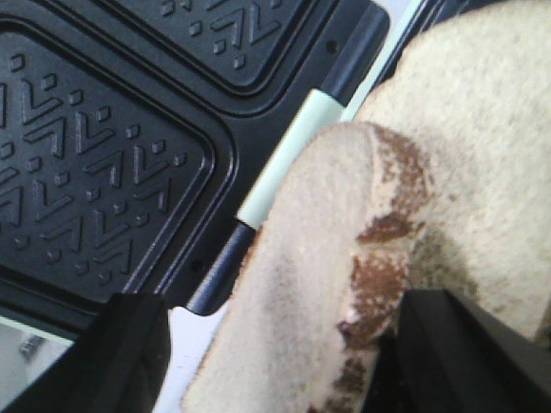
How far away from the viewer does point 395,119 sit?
roughly 17.3 cm

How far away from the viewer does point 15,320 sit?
roughly 19.9 cm

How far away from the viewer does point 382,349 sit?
roughly 11.0 cm

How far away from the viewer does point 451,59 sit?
roughly 16.5 cm

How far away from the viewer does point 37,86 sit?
roughly 18.7 cm

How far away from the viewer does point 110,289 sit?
roughly 21.9 cm

